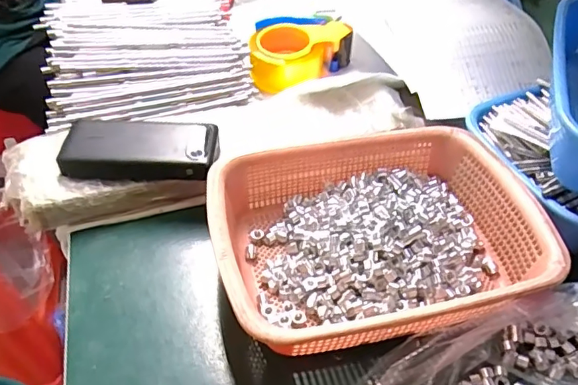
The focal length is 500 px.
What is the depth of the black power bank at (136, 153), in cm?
52.7
